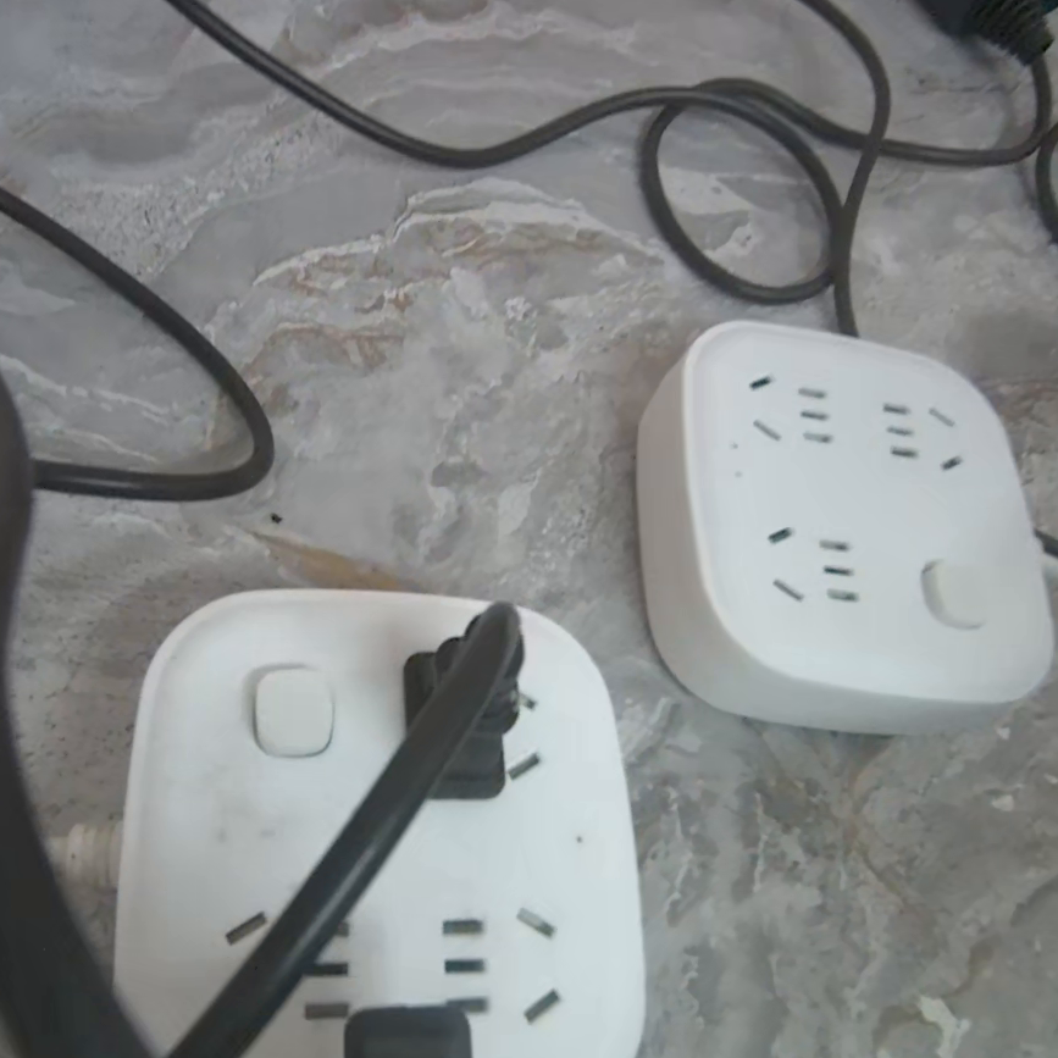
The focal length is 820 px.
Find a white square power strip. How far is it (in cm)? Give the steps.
Position in the image: (835, 530)
Opposite edges: (845, 337), (845, 730)
Apparent size = 730 - 337 = 393 px
Real size: about 9.8 cm
Depth = focal length * real size / apparent size = 820 * 9.8 / 393 = 20.4 cm
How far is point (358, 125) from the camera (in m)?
0.248
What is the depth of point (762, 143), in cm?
28.7
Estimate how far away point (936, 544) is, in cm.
20.1
